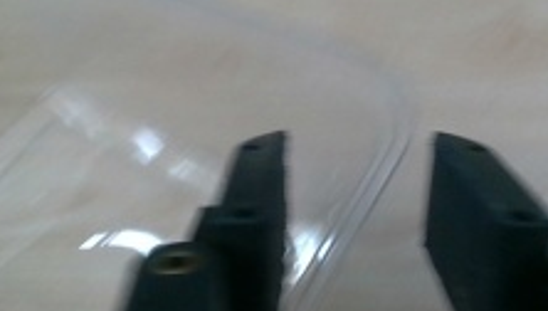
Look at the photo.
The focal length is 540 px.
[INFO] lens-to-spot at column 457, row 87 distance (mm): 178
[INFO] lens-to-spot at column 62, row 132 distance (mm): 206
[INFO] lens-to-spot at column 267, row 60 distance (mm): 203
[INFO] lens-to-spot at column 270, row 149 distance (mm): 109
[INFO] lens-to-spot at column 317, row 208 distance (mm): 167
